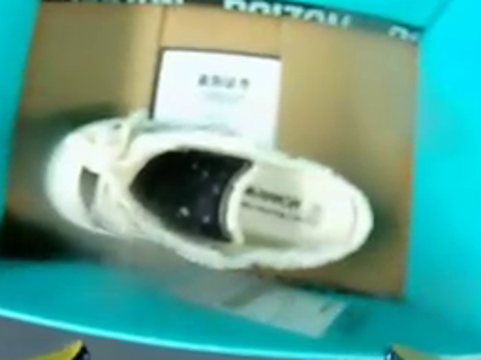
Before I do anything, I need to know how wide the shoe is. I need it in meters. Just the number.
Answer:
0.081
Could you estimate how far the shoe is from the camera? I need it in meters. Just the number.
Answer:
0.282
